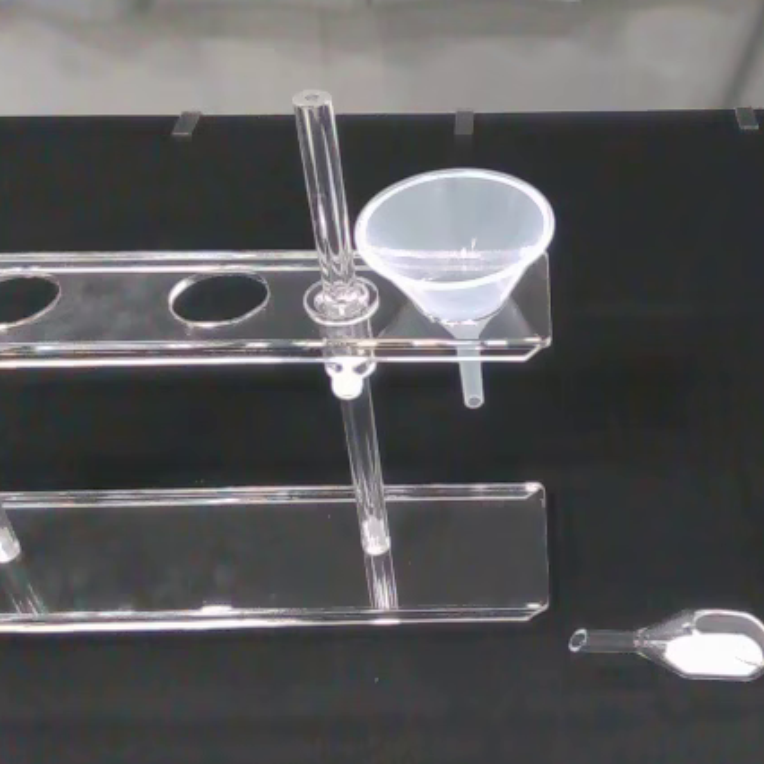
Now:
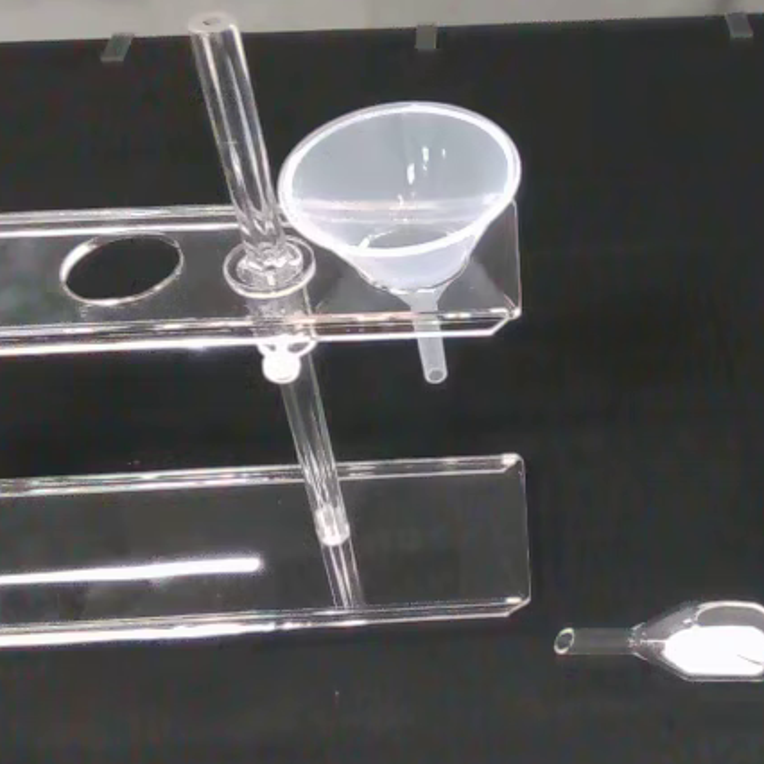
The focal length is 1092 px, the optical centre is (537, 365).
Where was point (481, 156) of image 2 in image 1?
[521, 215]
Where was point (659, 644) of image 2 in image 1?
[661, 645]
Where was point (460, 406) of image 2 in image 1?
[489, 443]
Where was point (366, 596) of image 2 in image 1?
[402, 599]
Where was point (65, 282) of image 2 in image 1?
[172, 308]
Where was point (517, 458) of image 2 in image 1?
[539, 486]
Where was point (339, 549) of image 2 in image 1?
[380, 558]
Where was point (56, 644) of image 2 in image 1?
[131, 631]
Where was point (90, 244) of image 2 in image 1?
[191, 279]
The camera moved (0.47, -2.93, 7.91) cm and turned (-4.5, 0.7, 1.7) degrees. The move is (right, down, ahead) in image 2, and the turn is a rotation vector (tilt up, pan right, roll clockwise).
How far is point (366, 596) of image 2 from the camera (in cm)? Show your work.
In image 1: (402, 599)
Lens distortion: small
Without the rotation = (402, 599) rotated by (4.5, -0.7, -1.7) degrees = (396, 515)
Shift in y = 515 - 596 = -81 px
Pixels from centre = 515 - 365 = 150 px
Depth = (focal length * move down - pixels from centre * move ahead) / shift = (1092 * (-2.93) - 150 * 7.91) / (-81) = (-3199.56 - 1186.5) / (-81) = -4386.06 / (-81) = 54.1 cm
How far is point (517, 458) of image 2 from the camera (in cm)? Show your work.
In image 1: (539, 486)
Lens distortion: small
Without the rotation = (539, 486) rotated by (4.5, -0.7, -1.7) degrees = (528, 400)
Shift in y = 400 - 458 = -58 px
Pixels from centre = 400 - 365 = 35 px
Depth = (focal length * move down - pixels from centre * move ahead) / shift = (1092 * (-2.93) - 35 * 7.91) / (-58) = (-3199.56 - 276.85) / (-58) = -3476.41 / (-58) = 59.9 cm
